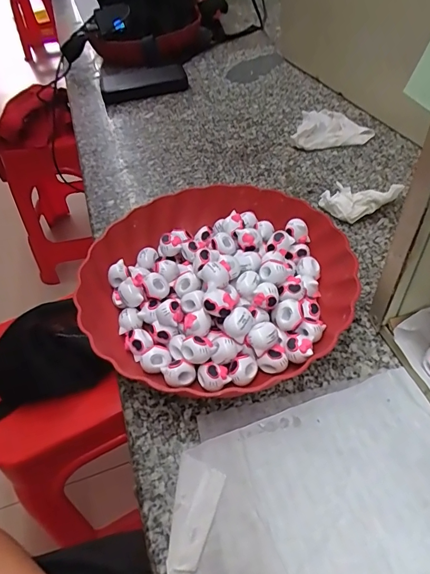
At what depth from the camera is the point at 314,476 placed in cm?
28.1

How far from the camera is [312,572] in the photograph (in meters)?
0.24

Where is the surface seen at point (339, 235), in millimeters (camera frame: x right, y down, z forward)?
(117, -49, 381)

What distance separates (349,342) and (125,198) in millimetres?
349

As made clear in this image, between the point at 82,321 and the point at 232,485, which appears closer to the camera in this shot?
the point at 232,485

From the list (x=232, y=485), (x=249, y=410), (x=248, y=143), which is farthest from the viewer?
(x=248, y=143)

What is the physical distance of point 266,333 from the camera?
318 mm

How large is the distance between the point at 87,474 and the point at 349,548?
3.109ft

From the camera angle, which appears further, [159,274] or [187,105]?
[187,105]

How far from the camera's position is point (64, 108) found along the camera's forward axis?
1271mm

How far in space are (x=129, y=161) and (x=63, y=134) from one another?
821 mm

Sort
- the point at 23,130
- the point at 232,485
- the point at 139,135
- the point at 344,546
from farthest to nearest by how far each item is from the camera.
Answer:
the point at 23,130 → the point at 139,135 → the point at 232,485 → the point at 344,546

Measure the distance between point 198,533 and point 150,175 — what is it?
1.515 ft

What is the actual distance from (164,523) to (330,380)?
165 mm

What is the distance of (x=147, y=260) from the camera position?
1.398 ft

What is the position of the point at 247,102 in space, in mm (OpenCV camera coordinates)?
(60, -333, 730)

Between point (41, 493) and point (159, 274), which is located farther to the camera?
point (41, 493)

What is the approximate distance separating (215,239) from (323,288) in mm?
116

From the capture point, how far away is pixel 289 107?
2.277 feet

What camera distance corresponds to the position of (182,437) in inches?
12.28

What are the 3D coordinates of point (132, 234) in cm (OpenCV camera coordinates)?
(-8.8, -5.6, 42.9)

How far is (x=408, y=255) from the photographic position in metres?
0.28

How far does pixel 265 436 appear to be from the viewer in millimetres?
301
